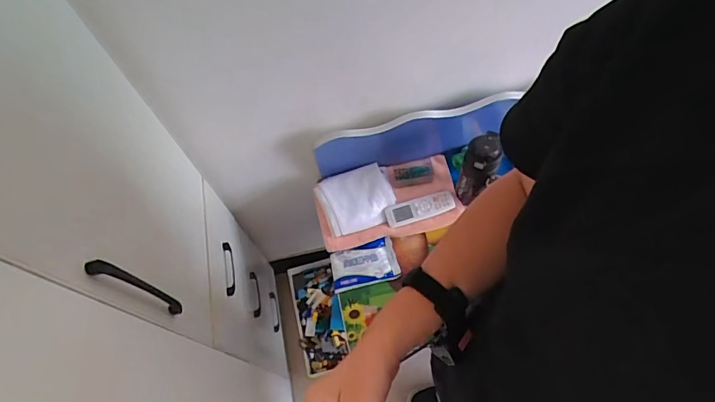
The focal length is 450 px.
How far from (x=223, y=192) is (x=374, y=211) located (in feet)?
1.154

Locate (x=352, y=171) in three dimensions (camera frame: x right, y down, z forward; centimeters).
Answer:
(-1.1, -6.8, 105.6)

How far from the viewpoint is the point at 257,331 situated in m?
1.309

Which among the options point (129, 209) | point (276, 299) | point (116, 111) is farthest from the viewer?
point (276, 299)

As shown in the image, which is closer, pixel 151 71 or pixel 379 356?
pixel 379 356

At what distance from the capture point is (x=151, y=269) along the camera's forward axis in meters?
1.065

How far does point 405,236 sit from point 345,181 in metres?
0.185

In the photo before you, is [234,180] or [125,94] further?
[234,180]

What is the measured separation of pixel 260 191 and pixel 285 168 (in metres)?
0.101

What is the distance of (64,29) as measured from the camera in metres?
0.620

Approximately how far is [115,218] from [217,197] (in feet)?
0.705

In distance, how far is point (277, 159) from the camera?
999 mm

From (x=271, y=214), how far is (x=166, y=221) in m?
0.276

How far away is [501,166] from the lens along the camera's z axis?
0.929 metres

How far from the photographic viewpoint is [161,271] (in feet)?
3.536

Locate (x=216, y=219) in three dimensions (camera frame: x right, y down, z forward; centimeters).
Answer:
(-34.2, 4.5, 109.1)

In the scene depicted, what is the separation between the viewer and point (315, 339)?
1.447 m

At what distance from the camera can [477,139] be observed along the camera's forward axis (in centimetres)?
89.5

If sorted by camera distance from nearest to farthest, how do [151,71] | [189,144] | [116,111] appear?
[151,71], [116,111], [189,144]

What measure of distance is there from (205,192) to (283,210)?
0.820 ft

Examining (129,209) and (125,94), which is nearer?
(125,94)

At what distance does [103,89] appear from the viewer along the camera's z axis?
2.364 ft

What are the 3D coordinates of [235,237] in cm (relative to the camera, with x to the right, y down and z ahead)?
(-31.3, 9.4, 116.4)
